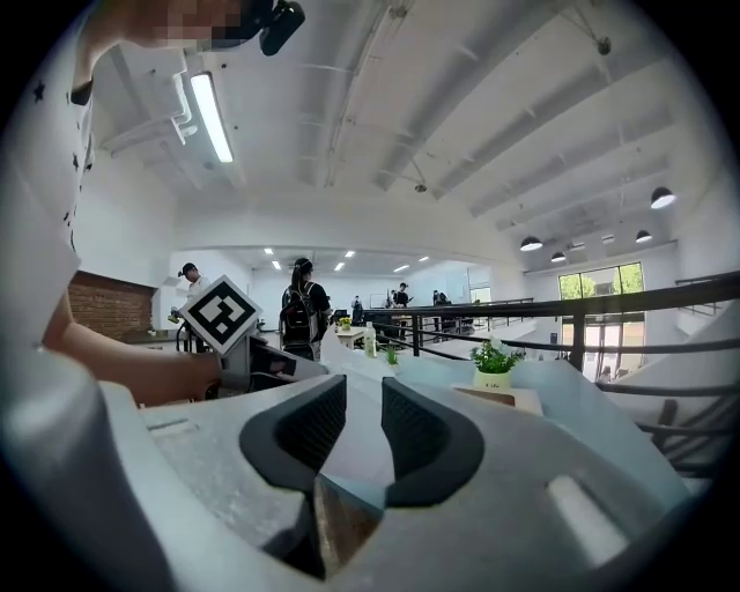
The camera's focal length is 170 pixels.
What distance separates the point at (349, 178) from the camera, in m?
About 3.080 m
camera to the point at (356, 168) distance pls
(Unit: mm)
About 2815 mm
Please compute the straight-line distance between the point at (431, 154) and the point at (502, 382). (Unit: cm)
About 351.7 cm
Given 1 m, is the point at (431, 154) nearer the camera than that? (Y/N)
N
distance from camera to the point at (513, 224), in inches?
About 152.2 in
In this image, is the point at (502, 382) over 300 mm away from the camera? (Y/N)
Y
